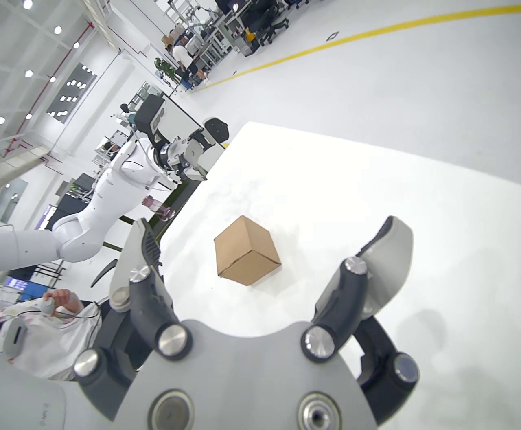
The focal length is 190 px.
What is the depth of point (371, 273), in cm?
8.0
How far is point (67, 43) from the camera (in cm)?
440.5
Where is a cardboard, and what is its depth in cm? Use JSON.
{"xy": [246, 254], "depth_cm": 30.5}
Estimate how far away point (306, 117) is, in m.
1.49
